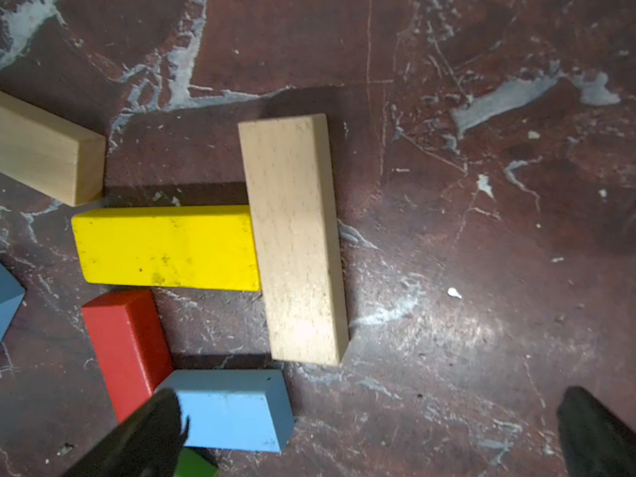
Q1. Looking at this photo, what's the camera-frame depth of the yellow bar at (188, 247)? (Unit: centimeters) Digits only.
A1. 15.6

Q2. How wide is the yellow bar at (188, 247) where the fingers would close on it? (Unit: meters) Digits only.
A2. 0.032

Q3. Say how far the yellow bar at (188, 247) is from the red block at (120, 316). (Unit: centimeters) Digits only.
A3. 5.4

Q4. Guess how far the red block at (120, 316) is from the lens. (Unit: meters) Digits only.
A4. 0.175

